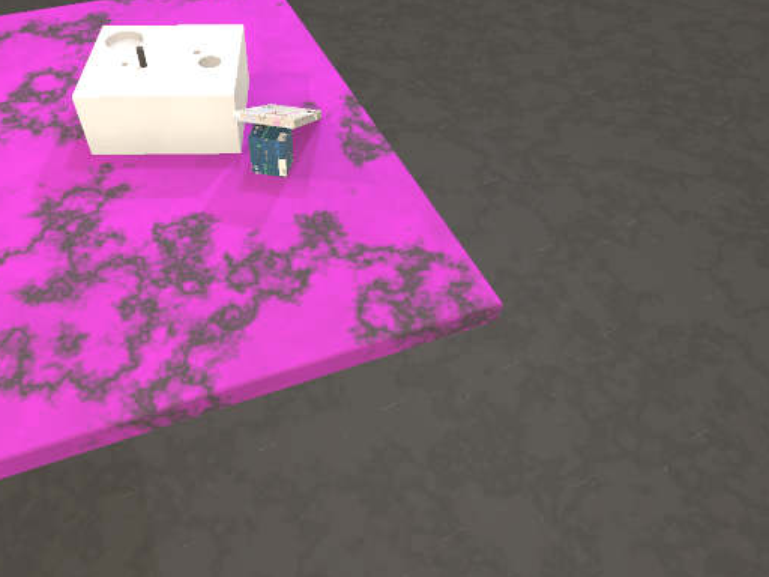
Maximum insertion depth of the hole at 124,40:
0.4 inches
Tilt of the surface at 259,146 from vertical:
1°
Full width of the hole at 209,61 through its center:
1.1 inches
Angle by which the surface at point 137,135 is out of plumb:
0°
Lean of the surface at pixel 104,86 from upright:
90°
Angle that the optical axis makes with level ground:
50°
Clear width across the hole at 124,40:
1.8 inches
